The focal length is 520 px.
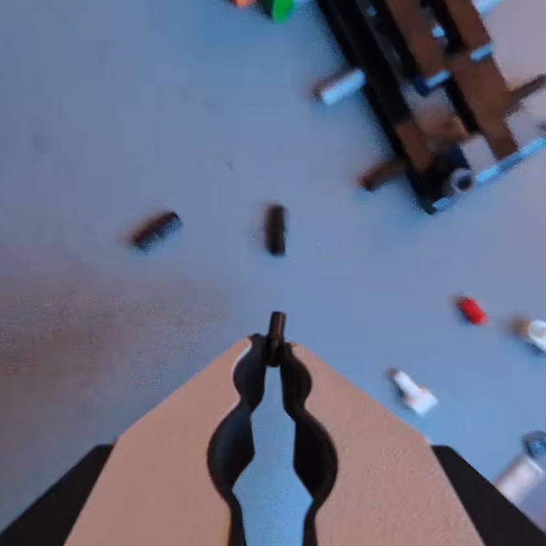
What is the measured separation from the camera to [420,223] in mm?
193

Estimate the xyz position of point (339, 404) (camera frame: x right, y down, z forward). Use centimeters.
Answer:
(1.4, 2.8, 10.3)

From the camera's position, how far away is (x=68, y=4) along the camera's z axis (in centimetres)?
19.0

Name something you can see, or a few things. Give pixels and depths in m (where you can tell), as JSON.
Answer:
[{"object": "short black pin", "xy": [275, 334]}, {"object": "partly built truck model", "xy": [391, 1], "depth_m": 0.178}]

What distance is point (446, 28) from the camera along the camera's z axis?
7.16 inches

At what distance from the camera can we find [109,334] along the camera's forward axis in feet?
0.578

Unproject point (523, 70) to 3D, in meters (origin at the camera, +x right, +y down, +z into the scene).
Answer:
(0.087, -0.064, 0.203)

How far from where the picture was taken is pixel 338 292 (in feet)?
0.612

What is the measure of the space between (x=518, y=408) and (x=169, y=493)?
0.155 m

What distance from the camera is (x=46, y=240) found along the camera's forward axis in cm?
17.9

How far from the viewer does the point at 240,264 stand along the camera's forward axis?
184mm

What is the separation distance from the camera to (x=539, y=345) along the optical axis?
185 millimetres
